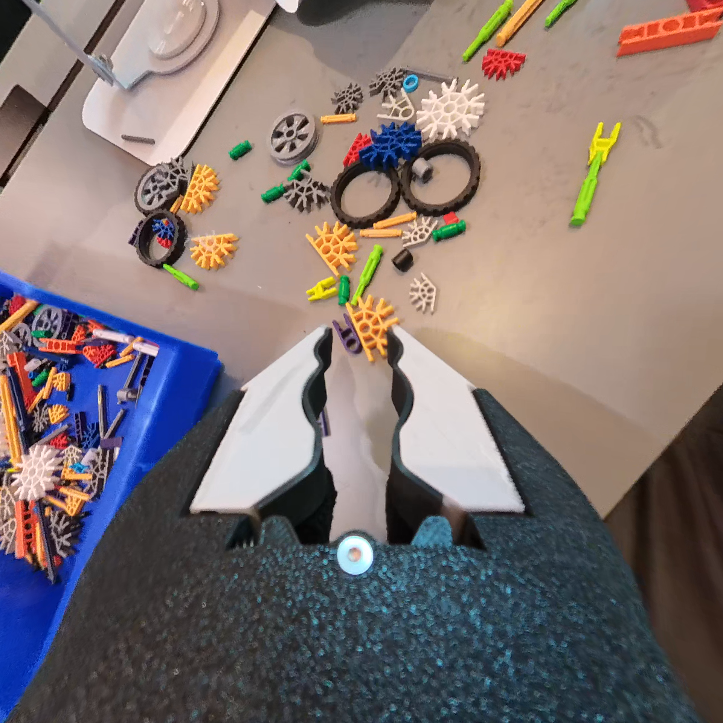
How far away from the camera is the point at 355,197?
192 mm

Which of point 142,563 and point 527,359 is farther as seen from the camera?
point 527,359

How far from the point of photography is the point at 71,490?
0.21 meters

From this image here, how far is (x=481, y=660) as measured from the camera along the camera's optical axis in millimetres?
41

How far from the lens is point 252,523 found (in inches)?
2.45

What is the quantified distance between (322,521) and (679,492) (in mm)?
229

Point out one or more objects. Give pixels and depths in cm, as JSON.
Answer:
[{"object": "white snowflake connector", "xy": [449, 109], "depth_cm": 17.9}, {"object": "blue bin", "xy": [183, 391], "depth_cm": 15.8}, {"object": "grey table", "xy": [528, 332], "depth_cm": 14.9}, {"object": "small purple connector", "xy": [346, 336], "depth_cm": 17.8}, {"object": "orange fan-shaped connector", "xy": [369, 326], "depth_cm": 17.4}]

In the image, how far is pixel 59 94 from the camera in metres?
0.33

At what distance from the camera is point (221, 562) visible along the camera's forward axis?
5.1 cm

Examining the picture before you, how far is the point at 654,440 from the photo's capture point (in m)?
0.13

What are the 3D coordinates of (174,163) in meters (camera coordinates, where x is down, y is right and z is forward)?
(-0.153, -0.144, 0.234)

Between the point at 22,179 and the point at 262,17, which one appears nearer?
the point at 262,17

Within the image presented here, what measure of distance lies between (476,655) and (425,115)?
0.23 meters

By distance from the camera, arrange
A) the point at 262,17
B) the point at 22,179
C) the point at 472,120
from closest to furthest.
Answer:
the point at 472,120 < the point at 262,17 < the point at 22,179

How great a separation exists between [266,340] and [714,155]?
9.52 inches

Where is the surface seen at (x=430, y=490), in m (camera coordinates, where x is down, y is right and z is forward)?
(0.028, 0.015, 0.066)

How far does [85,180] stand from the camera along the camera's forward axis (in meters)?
0.29

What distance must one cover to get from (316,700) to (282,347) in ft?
0.55
